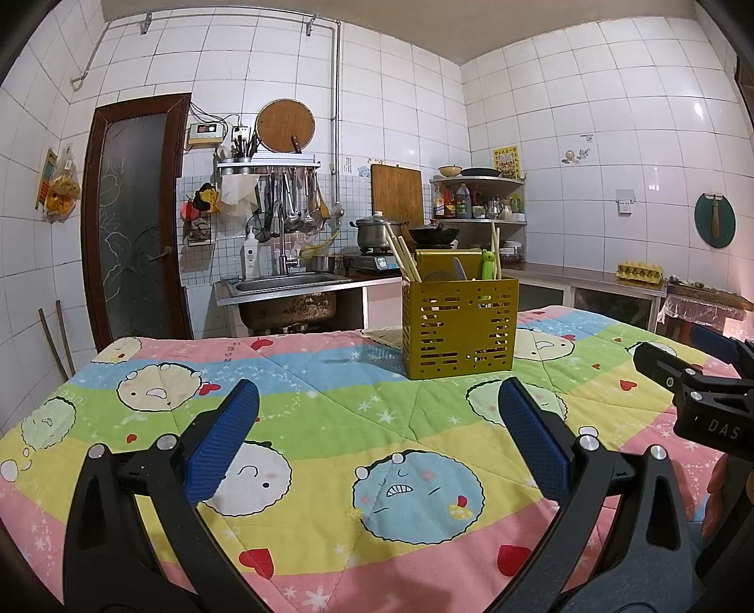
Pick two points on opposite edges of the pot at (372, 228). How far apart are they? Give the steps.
True size: about 18.3 cm
Edge pixels: (372, 215), (385, 247)
Apparent size = sqrt((385 - 372)^2 + (247 - 215)^2) = 35 px
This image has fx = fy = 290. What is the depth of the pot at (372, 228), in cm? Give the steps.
Distance from the camera = focal length * true size / apparent size = 290 * 18.3 / 35 = 151.6 cm
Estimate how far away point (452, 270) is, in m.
0.424
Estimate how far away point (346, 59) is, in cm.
154.9
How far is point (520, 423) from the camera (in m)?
0.086
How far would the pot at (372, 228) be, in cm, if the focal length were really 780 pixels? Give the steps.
Distance from the camera = focal length * true size / apparent size = 780 * 18.3 / 35 = 407.8 cm
